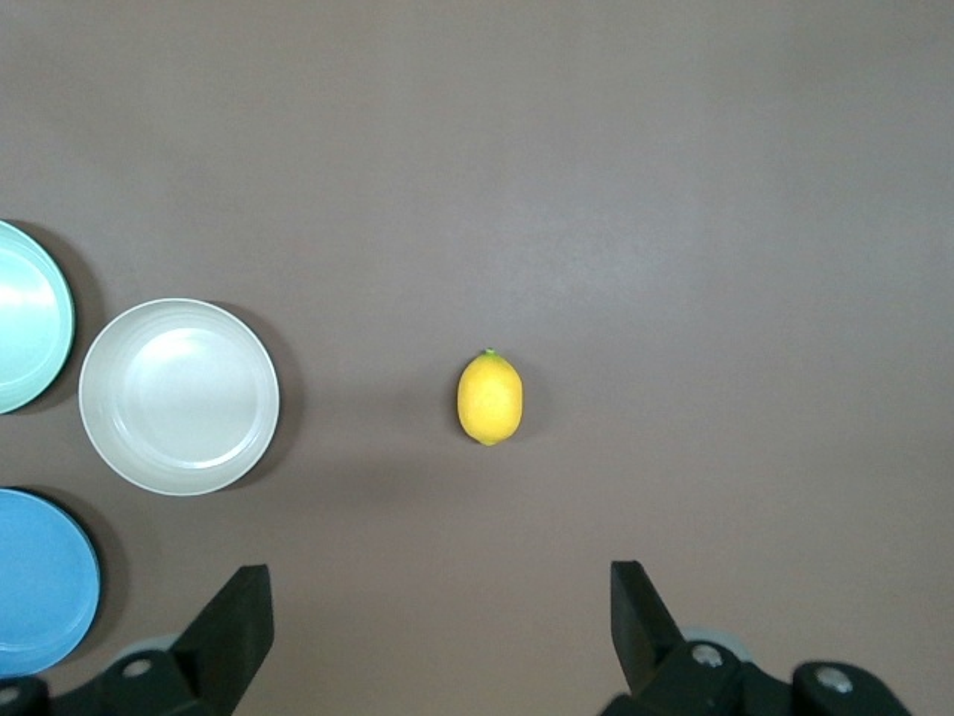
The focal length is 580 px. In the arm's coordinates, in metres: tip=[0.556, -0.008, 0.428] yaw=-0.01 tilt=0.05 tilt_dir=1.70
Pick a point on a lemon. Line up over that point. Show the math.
Lemon: at (492, 387)
Going straight down, the gripper lands at: (468, 397)
Gap right in the picture: about 0.023 m
Gap up in the picture: about 0.010 m
Picture right, in the arm's axes = (cos(yaw), sin(yaw)) = (cos(-0.01), sin(-0.01)) = (1.000, -0.010)
Picture up, in the arm's axes = (-sin(yaw), cos(yaw)) = (0.010, 1.000)
Move = gap right * picture right + gap up * picture up = 0.023 * (1.000, -0.010) + 0.010 * (0.010, 1.000) = (0.023, 0.010) m
New position = tip + move = (0.556, -0.008) + (0.023, 0.010) = (0.579, 0.002) m
Distance to move = sqrt(0.023^2 + 0.010^2) = 0.025 m
Lined up before moving (within 0.02 m)? 0.025 >= 0.02, so no
